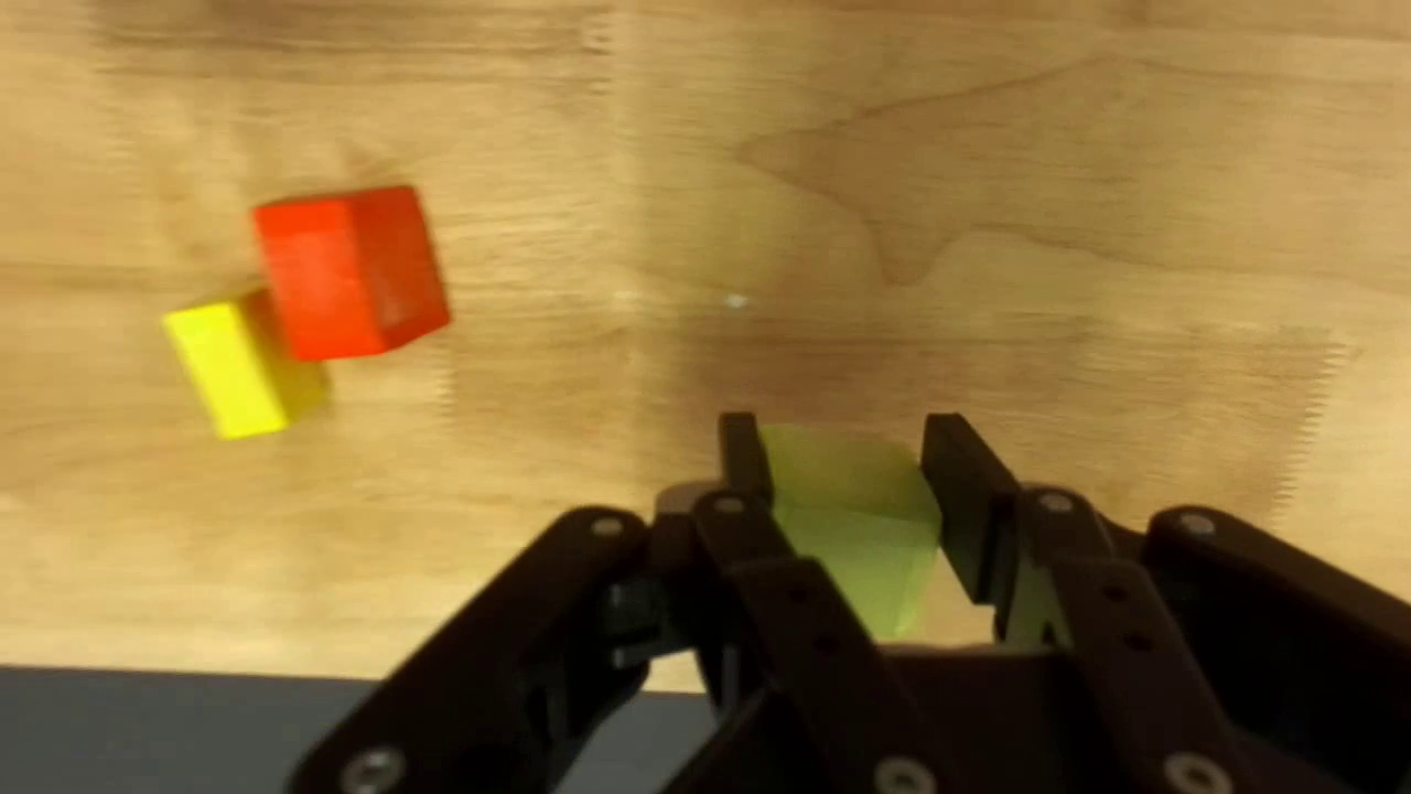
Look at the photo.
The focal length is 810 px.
the red block at (349, 257) grasp width: 4.3 cm
farther from lens, the small yellow block at (257, 384) or the pale yellow-green block at (854, 503): the small yellow block
the red block at (349, 257) distance to camera: 20.0 cm
